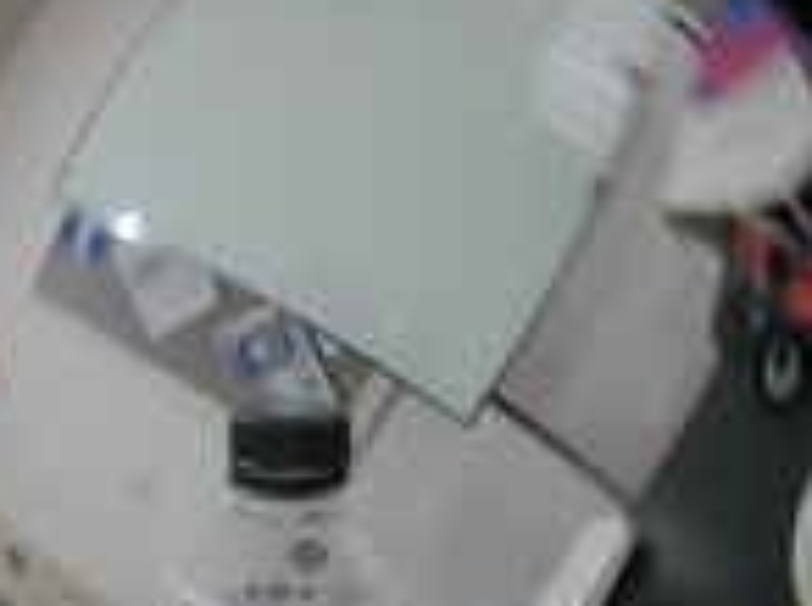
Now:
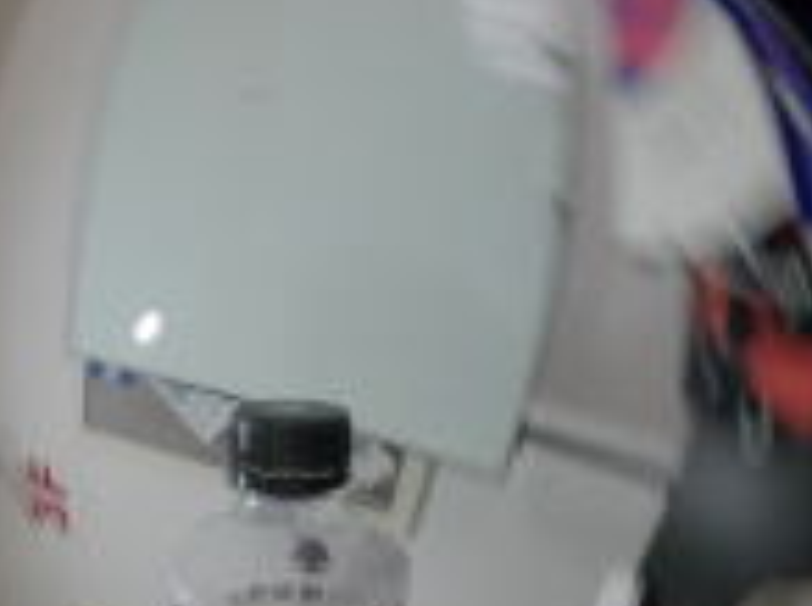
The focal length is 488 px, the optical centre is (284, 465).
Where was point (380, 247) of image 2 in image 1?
[411, 165]
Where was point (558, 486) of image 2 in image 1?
[501, 485]
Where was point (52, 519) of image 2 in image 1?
out of view
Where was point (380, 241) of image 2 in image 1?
[413, 160]
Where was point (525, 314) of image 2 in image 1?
[538, 271]
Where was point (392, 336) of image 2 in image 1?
[395, 250]
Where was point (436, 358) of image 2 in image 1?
[435, 285]
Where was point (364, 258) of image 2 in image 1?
[391, 170]
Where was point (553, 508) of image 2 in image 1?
[489, 506]
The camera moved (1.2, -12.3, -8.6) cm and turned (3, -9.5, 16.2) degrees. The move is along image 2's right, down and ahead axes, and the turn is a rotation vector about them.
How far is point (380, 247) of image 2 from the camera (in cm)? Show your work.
Same point in image 1: (411, 165)
Lens distortion: too large to triangulate
Depth by eye ~ 66.5 cm
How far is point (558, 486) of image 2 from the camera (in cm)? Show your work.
Same point in image 1: (501, 485)
Lens distortion: too large to triangulate
Depth by eye ~ 108.4 cm
